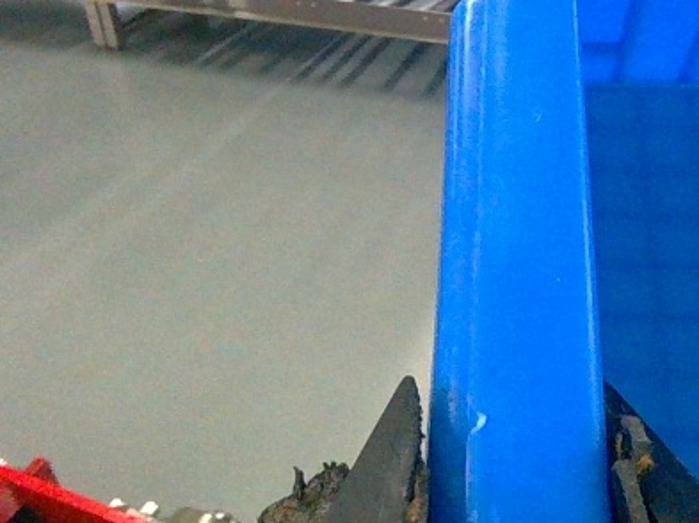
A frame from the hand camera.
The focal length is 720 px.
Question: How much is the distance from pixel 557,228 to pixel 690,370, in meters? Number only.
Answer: 0.185

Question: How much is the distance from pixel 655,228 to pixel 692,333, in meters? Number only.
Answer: 0.049

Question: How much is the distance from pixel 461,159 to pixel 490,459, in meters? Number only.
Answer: 0.046

